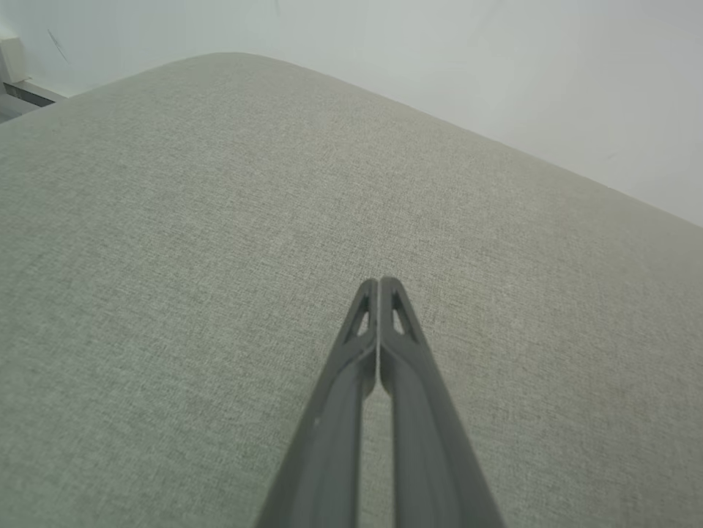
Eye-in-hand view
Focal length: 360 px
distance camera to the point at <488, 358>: 0.182 meters
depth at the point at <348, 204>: 0.242 meters
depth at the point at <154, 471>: 0.129 meters
